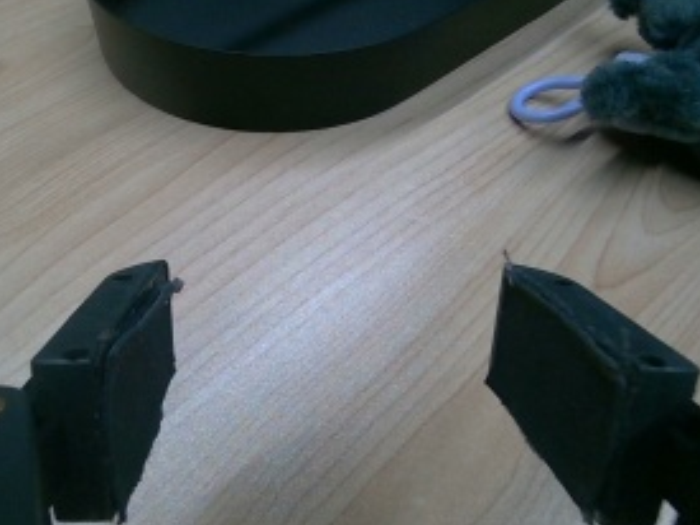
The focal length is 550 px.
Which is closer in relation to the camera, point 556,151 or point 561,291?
point 561,291

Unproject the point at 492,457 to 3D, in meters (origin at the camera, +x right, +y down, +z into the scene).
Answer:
(0.033, 0.046, 0.134)

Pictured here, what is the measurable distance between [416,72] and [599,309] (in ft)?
0.479

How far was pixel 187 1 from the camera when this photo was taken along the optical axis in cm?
24.1

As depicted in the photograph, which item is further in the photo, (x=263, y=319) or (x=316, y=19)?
(x=316, y=19)

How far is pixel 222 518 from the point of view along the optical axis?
11.7 centimetres

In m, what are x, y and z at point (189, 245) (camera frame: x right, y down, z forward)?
(-0.048, -0.005, 0.162)

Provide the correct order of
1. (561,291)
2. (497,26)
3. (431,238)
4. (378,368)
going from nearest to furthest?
(561,291) < (378,368) < (431,238) < (497,26)

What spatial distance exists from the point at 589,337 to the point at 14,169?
0.177 meters

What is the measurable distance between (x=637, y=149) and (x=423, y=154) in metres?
0.077

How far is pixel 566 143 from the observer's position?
208mm

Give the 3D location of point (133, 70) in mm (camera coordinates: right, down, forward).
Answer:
(-78, -70, 192)

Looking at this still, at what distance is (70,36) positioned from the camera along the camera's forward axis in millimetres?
221

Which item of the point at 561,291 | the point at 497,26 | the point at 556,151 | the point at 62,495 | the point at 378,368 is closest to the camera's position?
the point at 62,495

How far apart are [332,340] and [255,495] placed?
1.75 inches

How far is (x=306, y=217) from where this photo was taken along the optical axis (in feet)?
0.570

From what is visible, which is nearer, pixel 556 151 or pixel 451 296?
pixel 451 296

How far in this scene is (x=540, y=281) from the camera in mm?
94

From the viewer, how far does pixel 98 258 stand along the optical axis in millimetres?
155

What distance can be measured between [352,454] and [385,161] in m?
0.102

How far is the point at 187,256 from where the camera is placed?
0.523 ft

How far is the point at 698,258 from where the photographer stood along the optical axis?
0.180 m

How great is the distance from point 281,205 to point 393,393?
70mm
